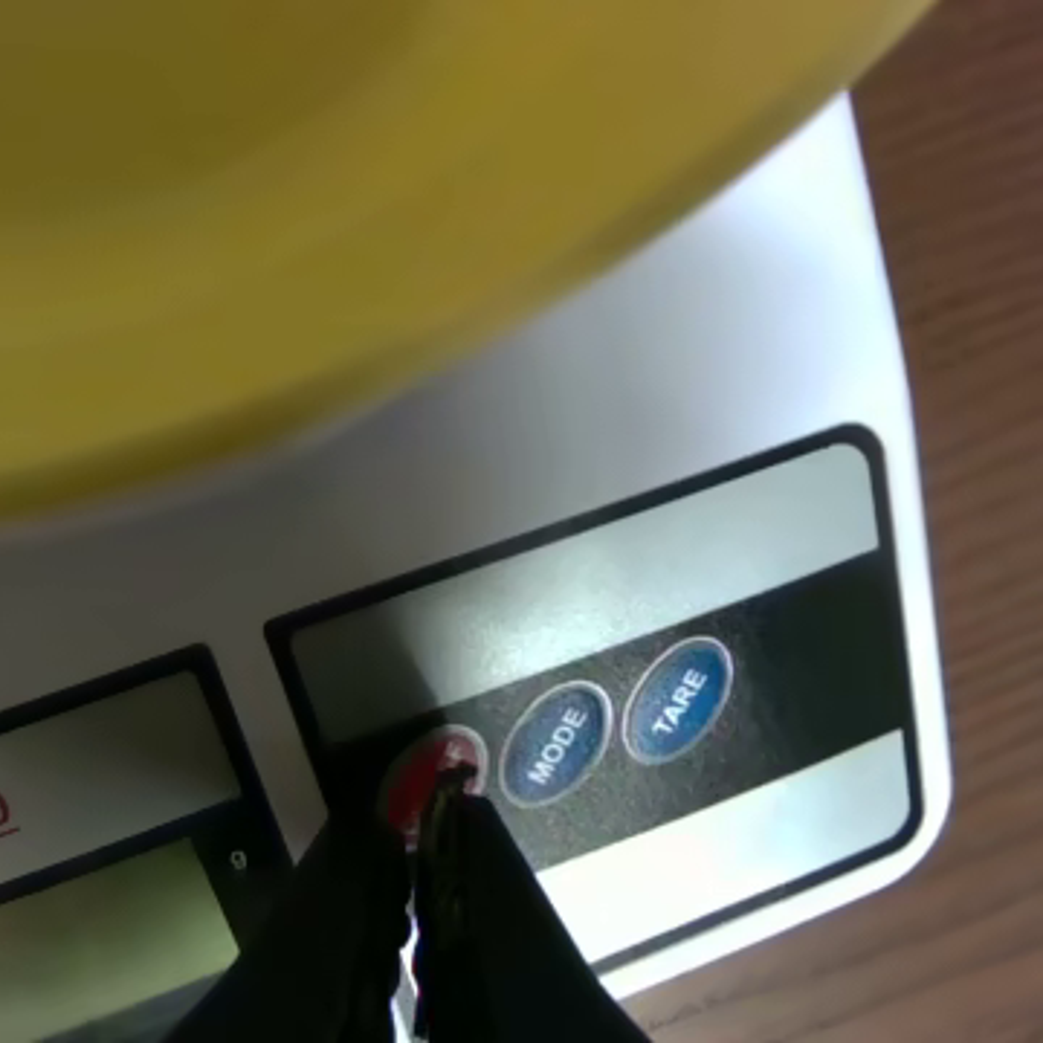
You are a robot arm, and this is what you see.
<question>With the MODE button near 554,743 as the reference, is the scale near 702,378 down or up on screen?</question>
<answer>Up</answer>
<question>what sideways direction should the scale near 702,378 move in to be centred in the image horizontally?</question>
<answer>Left</answer>
